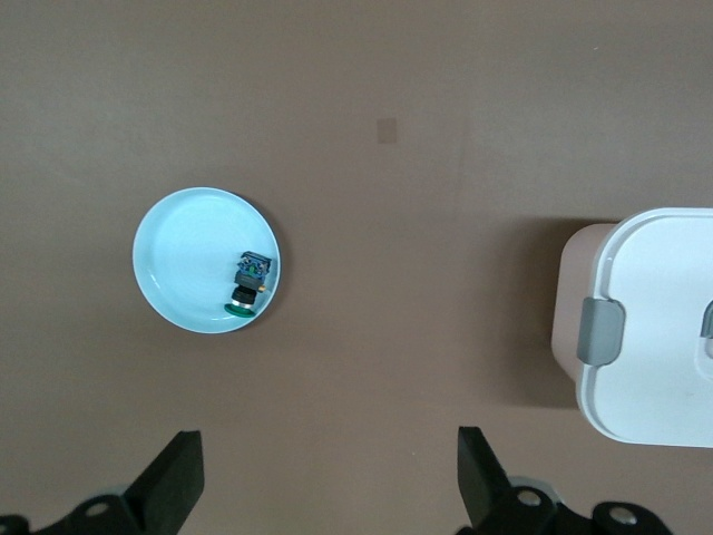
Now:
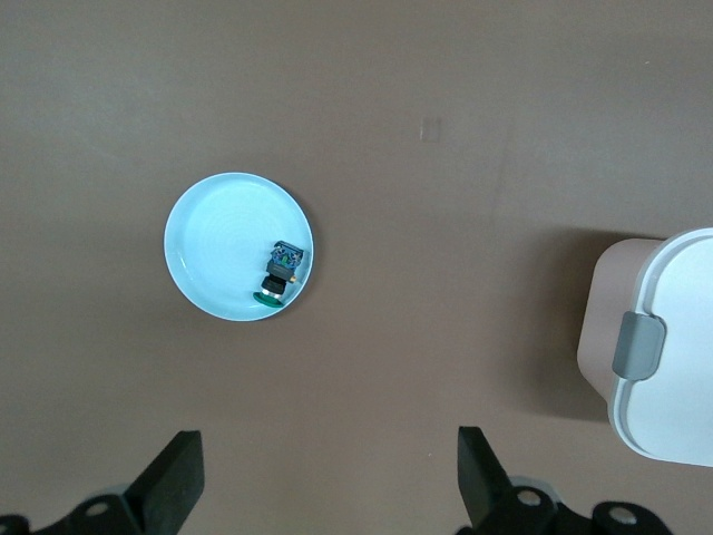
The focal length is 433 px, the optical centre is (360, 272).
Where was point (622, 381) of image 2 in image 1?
[586, 367]
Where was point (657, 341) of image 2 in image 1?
[617, 325]
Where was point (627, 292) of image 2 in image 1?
[586, 278]
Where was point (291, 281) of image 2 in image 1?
[260, 290]
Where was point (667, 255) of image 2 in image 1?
[620, 239]
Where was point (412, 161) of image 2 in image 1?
[371, 163]
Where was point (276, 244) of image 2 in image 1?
[243, 255]
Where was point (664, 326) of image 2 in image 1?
[622, 309]
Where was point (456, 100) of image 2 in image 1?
[409, 100]
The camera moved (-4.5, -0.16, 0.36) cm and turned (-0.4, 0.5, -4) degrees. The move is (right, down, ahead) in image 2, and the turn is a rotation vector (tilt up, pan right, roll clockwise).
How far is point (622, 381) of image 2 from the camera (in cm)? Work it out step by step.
In image 1: (586, 367)
Lens distortion: small
Without the rotation = (586, 367) rotated by (0.4, -0.5, 4) degrees = (574, 379)
Parallax in x = 574 - 622 = -48 px
Pixels from centre = 574 - 360 = 214 px
Depth = (focal length * move right - pixels from centre * move ahead) / parallax = (433 * (-4.5) - 214 * 0.36) / (-48) = (-1948.5 - 77.04) / (-48) = -2025.54 / (-48) = 42.2 cm
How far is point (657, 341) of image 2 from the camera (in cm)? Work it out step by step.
In image 1: (617, 325)
Lens distortion: small
Without the rotation = (617, 325) rotated by (0.4, -0.5, 4) degrees = (607, 339)
Parallax in x = 607 - 657 = -50 px
Pixels from centre = 607 - 360 = 247 px
Depth = (focal length * move right - pixels from centre * move ahead) / parallax = (433 * (-4.5) - 247 * 0.36) / (-50) = (-1948.5 - 88.92) / (-50) = -2037.42 / (-50) = 40.7 cm
